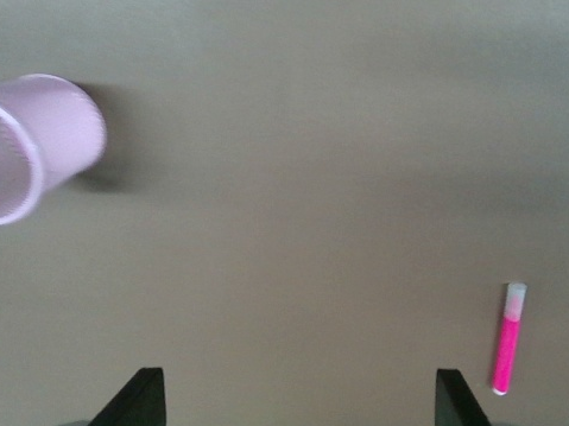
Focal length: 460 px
[INFO] the pink cup lateral offset from the fingertips: 7.0 inches to the left
[INFO] tool tip to the pink cup along axis: 5.0 inches
[INFO] the pink marker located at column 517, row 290 horizontal offset from tool tip: 7.4 inches to the right
[INFO] the pink cup vertical misalignment, end effector frame: 4.2 inches up
